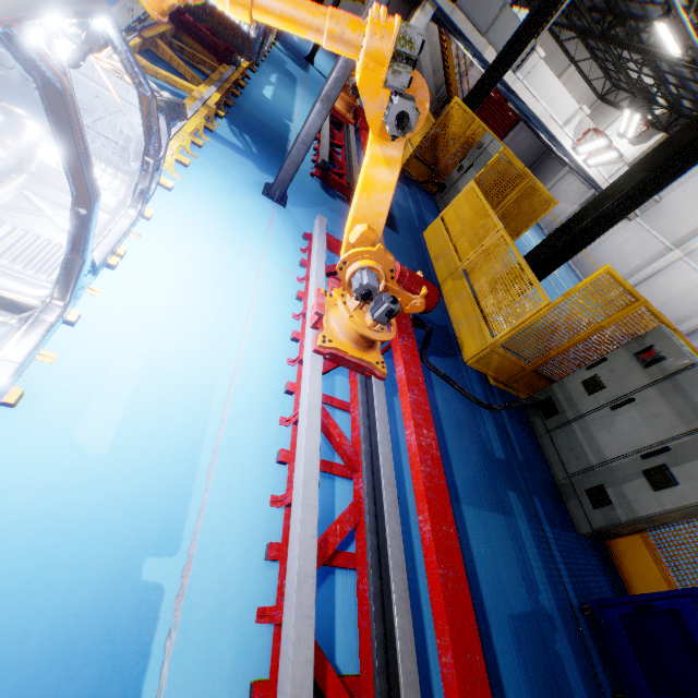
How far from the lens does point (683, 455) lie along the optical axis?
158 inches

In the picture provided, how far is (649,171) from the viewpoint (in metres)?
5.22

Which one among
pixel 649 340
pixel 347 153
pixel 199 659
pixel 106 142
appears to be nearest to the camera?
pixel 199 659

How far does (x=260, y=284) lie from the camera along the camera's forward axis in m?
3.78

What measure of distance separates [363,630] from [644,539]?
4.46 metres

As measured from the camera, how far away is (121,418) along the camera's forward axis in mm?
2236

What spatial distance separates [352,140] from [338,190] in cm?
231

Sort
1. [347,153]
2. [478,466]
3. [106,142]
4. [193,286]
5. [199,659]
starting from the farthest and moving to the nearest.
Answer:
[347,153] > [478,466] > [193,286] > [106,142] > [199,659]

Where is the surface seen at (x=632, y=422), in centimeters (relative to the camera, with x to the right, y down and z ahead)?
(368, 96, 454)

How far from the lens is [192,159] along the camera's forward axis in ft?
14.4

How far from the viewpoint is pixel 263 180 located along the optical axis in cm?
518

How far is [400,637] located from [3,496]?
2.27m

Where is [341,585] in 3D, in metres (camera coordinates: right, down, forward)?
(-0.05, 1.65, 2.44)

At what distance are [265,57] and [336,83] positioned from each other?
7071 mm

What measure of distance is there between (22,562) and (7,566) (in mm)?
51

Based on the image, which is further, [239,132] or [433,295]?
[239,132]

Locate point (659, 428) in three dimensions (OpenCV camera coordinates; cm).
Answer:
(381, 97, 429)

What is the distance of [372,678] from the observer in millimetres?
2037

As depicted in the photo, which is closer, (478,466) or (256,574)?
(256,574)

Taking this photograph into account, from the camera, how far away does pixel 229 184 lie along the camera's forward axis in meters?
4.57

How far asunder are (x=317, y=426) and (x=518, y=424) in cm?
406

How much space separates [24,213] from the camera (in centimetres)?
229

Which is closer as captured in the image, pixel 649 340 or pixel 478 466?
pixel 478 466
